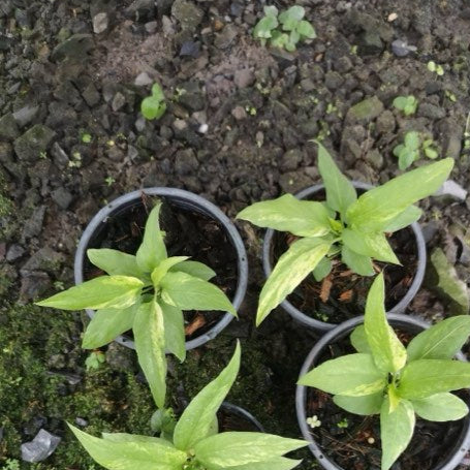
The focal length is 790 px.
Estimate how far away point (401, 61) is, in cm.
66.2
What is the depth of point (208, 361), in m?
0.620
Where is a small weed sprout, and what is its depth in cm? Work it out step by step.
Position in the image: (283, 28)
Edge pixels: (252, 31), (313, 27)
Span in the image = √((313 - 252)² + (31 - 27)²) = 61 px
True span ≈ 5.0 cm
Distance from the camera = focal length · true span / span in the image = 790 · 5.0 / 61 = 64.8 cm
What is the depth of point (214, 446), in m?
0.449
